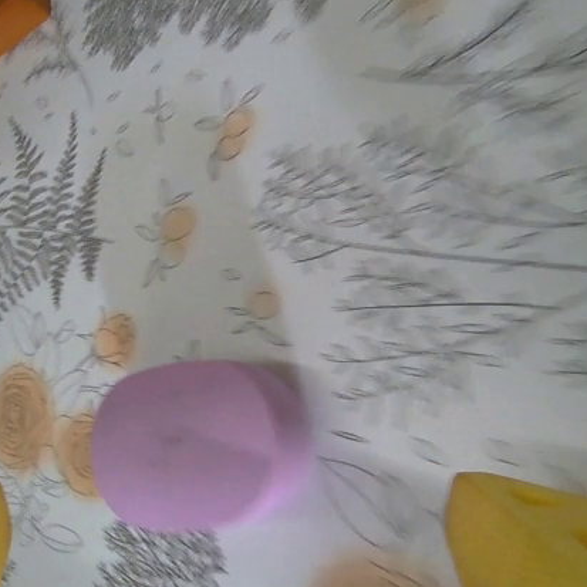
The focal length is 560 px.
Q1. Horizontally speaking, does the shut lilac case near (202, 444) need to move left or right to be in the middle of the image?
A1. right

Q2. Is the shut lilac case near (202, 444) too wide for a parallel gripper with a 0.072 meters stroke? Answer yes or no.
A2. no

